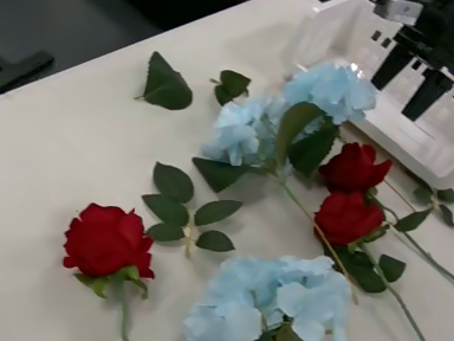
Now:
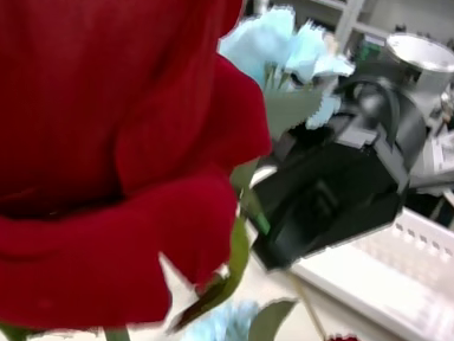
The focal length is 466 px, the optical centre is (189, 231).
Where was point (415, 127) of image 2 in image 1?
out of view
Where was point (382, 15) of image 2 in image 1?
out of view
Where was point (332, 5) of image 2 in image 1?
out of view
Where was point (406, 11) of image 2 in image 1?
out of view
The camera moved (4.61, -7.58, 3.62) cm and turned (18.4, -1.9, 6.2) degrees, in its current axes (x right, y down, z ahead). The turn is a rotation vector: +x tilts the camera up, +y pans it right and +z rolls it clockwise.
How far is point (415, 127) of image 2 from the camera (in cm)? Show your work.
Match in image 1: out of view, so can't triangulate
Depth ~ 35.4 cm
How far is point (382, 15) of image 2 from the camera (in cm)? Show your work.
Match in image 1: out of view, so can't triangulate
Depth ~ 538.9 cm
